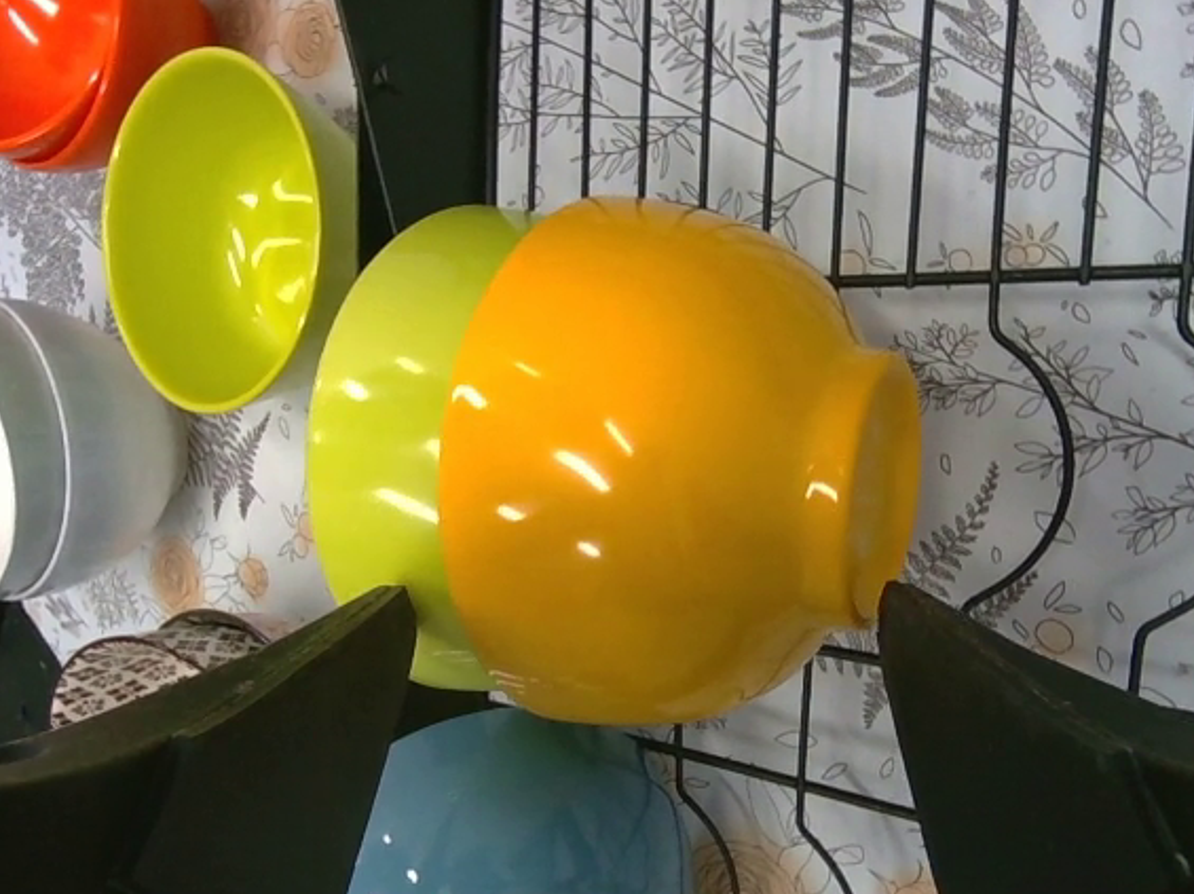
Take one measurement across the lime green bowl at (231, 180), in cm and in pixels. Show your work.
Physical span ~ 10.9 cm
Edges: (230, 51), (230, 408)
Apparent span = 408 - 51 = 357 px
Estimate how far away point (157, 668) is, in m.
0.248
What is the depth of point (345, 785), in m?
0.115
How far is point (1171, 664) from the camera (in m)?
0.189
